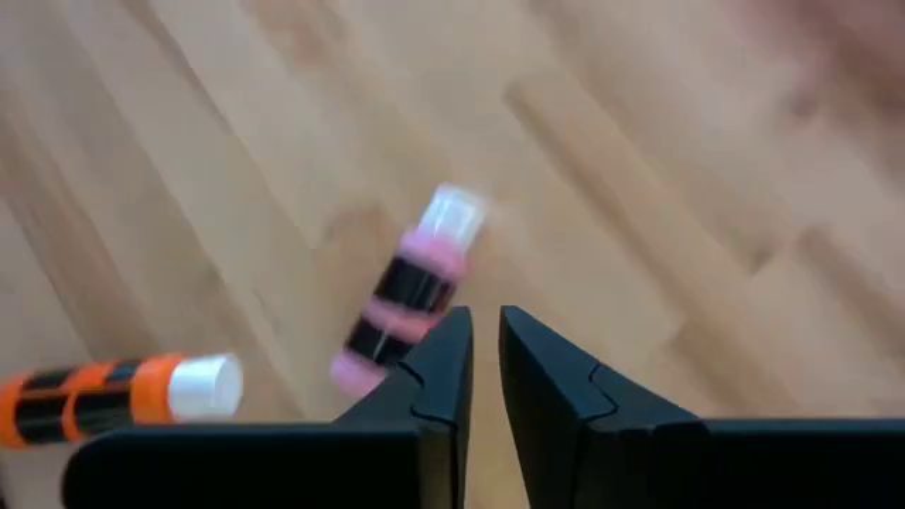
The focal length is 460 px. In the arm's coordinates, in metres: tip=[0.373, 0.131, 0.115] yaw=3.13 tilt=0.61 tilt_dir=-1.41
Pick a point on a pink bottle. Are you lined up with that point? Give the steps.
Pink bottle: pixel (426, 270)
Where the gripper would land if it went straight down: (501, 346)
Error right in the picture ≈ -0.031 m
Error up in the picture ≈ 0.031 m
Picture right, in the arm's axes = (cos(yaw), sin(yaw)) = (cos(3.13), sin(3.13)) = (-1.000, 0.012)
Picture up, in the arm's axes = (-sin(yaw), cos(yaw)) = (-0.012, -1.000)
Move = error right * picture right + error up * picture up = -0.031 * (-1.000, 0.012) + 0.031 * (-0.012, -1.000) = (0.031, -0.031) m
New position = tip + move = (0.373, 0.131) + (0.031, -0.031) = (0.404, 0.100) m
Length of the move = sqrt(0.031^2 + (-0.031)^2) = 0.044 m
Lined up (within 0.02 m)? 0.044 >= 0.02, so no
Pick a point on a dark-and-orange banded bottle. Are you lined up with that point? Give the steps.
Dark-and-orange banded bottle: pixel (67, 403)
Where the gripper would land if it went straight down: (501, 346)
Error right in the picture ≈ -0.183 m
Error up in the picture ≈ -0.027 m
Picture right, in the arm's axes = (cos(yaw), sin(yaw)) = (cos(3.13), sin(3.13)) = (-1.000, 0.012)
Picture up, in the arm's axes = (-sin(yaw), cos(yaw)) = (-0.012, -1.000)
Move = error right * picture right + error up * picture up = -0.183 * (-1.000, 0.012) + (-0.027) * (-0.012, -1.000) = (0.183, 0.025) m
New position = tip + move = (0.373, 0.131) + (0.183, 0.025) = (0.556, 0.156) m
Length of the move = sqrt(0.183^2 + 0.025^2) = 0.185 m
Lined up (within 0.02 m)? 0.185 >= 0.02, so no
